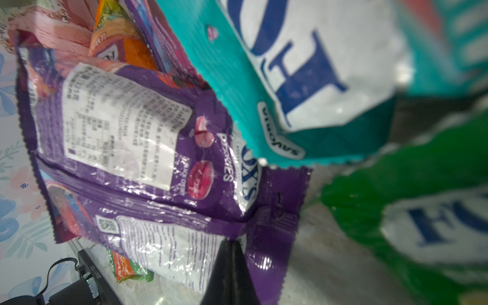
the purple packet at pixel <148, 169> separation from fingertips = 0.06 m.
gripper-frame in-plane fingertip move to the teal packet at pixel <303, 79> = Right 0.02 m, up 0.08 m.
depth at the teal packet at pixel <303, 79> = 0.04 m.
